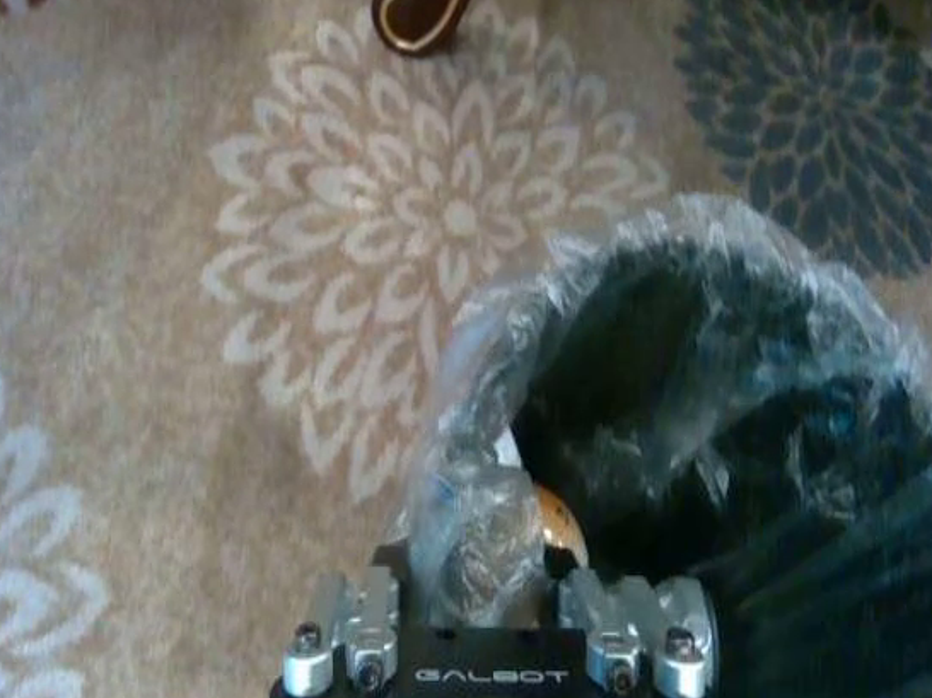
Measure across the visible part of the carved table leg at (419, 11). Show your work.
Physical size ≈ 9.7 cm
Edges: (372, 11), (463, 11)
Size in pixels = 463 - 372 = 91 px
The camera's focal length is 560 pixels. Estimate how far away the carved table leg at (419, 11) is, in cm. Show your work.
Depth = focal length * physical size / size in pixels = 560 * 9.7 / 91 = 59.7 cm
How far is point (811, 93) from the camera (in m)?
0.683
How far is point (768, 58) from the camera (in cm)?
69.0
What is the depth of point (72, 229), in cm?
48.6
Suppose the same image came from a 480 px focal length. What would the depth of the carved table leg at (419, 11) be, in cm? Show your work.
Depth = focal length * physical size / size in pixels = 480 * 9.7 / 91 = 51.2 cm
